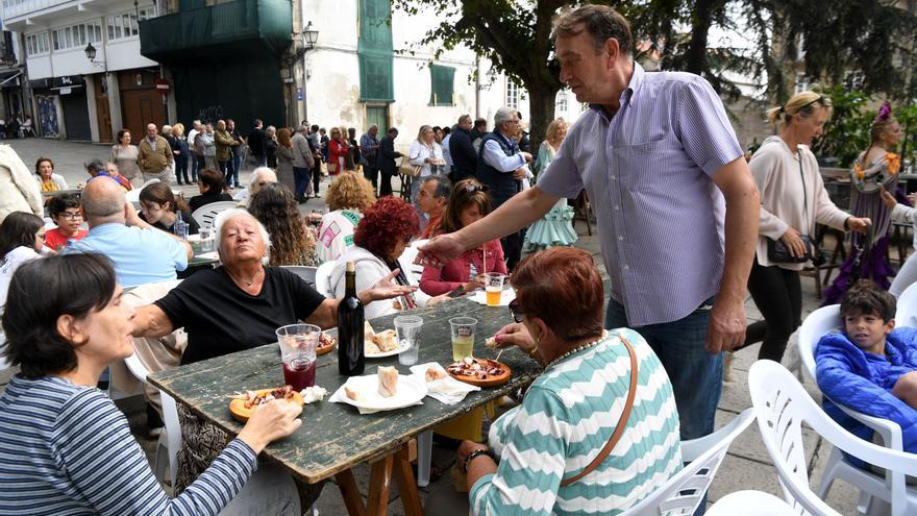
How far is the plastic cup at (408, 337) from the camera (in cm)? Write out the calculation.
Opposite edges: (408, 314), (408, 366)
Actual size: about 19.7 cm
Apparent size = 366 - 314 = 52 px
Focal length: about 590 px
Distance = focal length * actual size / apparent size = 590 * 19.7 / 52 = 223.5 cm
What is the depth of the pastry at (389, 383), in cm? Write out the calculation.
Opposite edges: (388, 366), (388, 397)
Actual size: about 10.0 cm
Apparent size = 397 - 366 = 31 px
Distance = focal length * actual size / apparent size = 590 * 10.0 / 31 = 190.3 cm
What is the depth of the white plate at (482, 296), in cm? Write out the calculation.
Opposite edges: (468, 299), (515, 295)
Actual size: about 25.7 cm
Apparent size = sqrt((515 - 468)^2 + (299 - 295)^2) = 47 px
Distance = focal length * actual size / apparent size = 590 * 25.7 / 47 = 322.6 cm
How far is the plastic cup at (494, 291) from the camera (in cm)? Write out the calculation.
Opposite edges: (494, 272), (494, 306)
Actual size: about 17.4 cm
Apparent size = 306 - 272 = 34 px
Distance = focal length * actual size / apparent size = 590 * 17.4 / 34 = 301.9 cm
